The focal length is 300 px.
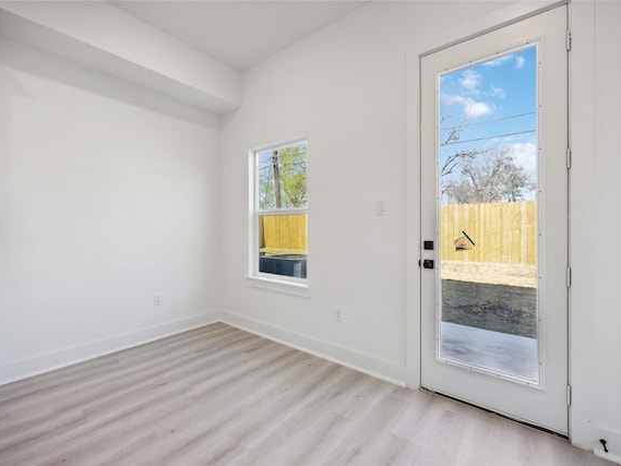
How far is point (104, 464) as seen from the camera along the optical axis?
1530 mm

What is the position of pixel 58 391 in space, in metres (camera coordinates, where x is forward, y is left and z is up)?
(2.22, 1.84, -1.15)

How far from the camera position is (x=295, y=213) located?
3.19m

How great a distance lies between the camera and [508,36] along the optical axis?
1869 millimetres

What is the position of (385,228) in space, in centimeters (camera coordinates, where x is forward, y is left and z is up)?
(242, -60, 3)

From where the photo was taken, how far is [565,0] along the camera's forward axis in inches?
65.8

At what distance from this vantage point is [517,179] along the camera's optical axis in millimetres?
1861

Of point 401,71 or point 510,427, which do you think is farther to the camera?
point 401,71

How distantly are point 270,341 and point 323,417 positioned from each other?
1.39 meters

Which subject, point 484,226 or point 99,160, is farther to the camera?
point 99,160

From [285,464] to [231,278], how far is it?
2.47 m

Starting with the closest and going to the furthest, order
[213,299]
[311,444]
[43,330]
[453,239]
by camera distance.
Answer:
[311,444] → [453,239] → [43,330] → [213,299]

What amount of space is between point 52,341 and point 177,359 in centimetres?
102

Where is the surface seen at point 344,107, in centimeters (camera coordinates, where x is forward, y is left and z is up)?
(267, -30, 110)

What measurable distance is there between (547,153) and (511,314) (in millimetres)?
987

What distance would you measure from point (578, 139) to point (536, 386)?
143cm

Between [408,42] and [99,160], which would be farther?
[99,160]

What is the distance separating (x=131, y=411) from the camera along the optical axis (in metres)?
1.97

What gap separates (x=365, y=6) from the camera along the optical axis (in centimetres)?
252

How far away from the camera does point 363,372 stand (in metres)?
2.52

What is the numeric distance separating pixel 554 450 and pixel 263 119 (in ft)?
11.4

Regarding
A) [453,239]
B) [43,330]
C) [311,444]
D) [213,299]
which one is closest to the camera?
[311,444]

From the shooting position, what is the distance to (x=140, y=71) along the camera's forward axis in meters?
2.82
